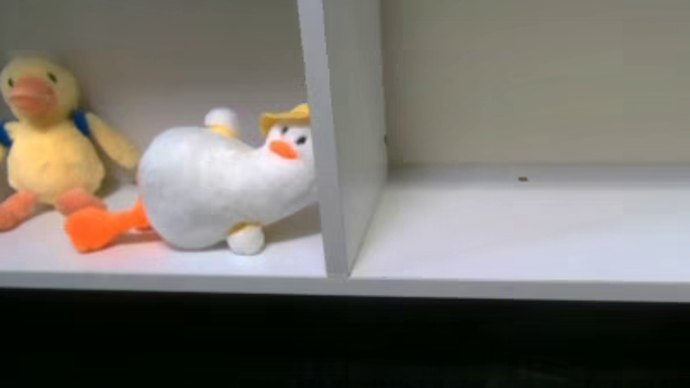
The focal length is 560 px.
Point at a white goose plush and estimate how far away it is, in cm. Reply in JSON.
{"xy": [222, 187], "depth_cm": 33.1}
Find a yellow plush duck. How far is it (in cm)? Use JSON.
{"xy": [43, 139], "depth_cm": 41.4}
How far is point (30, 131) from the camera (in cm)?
41.2
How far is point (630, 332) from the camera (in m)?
0.406
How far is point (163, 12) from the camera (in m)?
0.432
